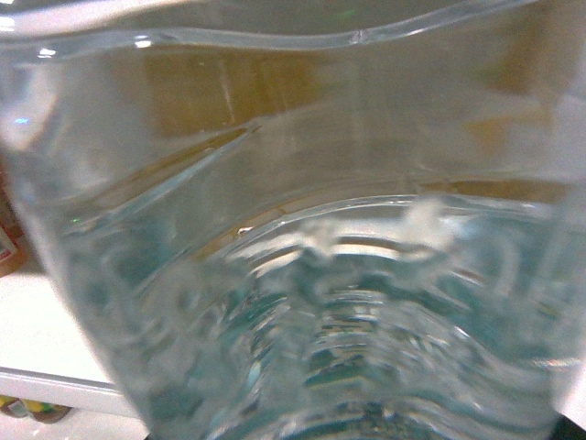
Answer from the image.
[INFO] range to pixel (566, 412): 17.8 cm
